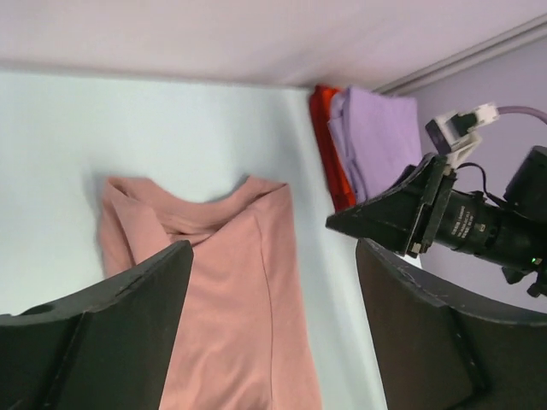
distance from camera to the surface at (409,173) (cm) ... 33.2
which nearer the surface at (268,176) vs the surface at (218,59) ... surface at (218,59)
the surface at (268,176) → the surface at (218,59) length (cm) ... 14.9
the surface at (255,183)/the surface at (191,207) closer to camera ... surface at (191,207)
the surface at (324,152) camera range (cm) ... 51.1
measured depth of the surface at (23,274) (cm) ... 23.9
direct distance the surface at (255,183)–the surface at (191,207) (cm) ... 9.2
